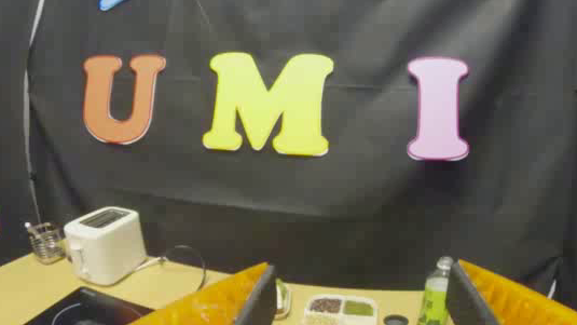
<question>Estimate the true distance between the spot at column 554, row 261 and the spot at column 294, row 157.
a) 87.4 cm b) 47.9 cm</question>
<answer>a</answer>
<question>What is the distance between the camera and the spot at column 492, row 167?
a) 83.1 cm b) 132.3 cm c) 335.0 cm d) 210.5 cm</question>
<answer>a</answer>
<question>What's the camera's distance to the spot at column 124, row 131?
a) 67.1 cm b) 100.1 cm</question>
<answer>b</answer>
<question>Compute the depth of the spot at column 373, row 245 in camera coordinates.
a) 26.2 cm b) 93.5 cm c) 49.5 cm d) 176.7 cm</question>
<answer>b</answer>
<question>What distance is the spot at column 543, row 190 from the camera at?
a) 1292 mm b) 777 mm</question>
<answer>b</answer>
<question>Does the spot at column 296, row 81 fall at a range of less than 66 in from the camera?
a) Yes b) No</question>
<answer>a</answer>
